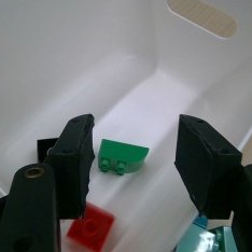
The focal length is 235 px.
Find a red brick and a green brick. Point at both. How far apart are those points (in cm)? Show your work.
Red brick: at (93, 225), depth ~ 20.2 cm
Green brick: at (122, 156), depth ~ 22.7 cm
Difference in the image plane ~ 6.2 cm
Depth difference = 22.7 - 20.2 = 2.5 cm
Straight-line distance = sqrt(difference in the image plane**2 + depth difference**2) = sqrt(6.2**2 + 2.5**2) = 6.7 cm
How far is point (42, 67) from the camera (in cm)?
23.6
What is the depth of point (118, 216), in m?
0.228
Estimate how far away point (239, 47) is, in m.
0.243
